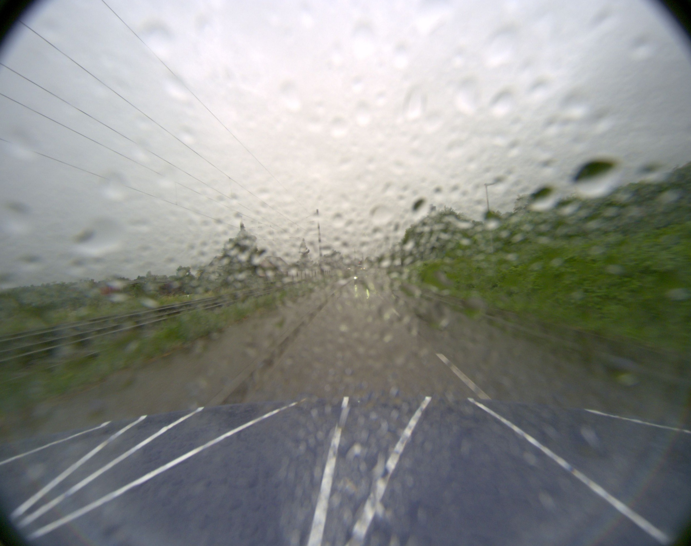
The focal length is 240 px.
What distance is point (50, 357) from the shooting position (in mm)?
5804

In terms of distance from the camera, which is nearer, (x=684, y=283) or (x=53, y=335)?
(x=684, y=283)

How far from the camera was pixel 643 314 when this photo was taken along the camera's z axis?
452 cm

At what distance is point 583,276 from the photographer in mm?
6250

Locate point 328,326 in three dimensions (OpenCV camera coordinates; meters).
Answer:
(-0.56, 1.55, 7.44)

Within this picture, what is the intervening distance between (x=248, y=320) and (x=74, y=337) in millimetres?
6357

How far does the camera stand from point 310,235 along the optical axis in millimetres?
28124

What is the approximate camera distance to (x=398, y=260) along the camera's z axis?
59219mm

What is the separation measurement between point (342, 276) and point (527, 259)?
32812 mm

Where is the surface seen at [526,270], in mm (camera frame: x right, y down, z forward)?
(6758, -203, 9108)

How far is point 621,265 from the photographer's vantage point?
5.54 metres

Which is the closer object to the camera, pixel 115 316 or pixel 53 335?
pixel 53 335

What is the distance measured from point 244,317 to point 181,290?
40066mm

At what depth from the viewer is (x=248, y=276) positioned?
103 feet

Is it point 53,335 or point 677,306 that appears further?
point 53,335

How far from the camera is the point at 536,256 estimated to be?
9.96 metres

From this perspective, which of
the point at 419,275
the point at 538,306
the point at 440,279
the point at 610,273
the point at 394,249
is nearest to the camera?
the point at 610,273

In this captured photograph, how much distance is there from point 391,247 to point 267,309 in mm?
55970

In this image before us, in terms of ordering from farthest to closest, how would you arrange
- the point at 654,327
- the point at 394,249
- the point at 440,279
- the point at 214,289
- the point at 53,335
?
1. the point at 394,249
2. the point at 214,289
3. the point at 440,279
4. the point at 53,335
5. the point at 654,327

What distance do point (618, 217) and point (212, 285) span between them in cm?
4656

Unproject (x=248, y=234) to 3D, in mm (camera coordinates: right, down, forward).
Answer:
(-12979, -5437, 31932)

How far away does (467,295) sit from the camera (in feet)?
35.2

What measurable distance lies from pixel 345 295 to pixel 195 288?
38385 mm
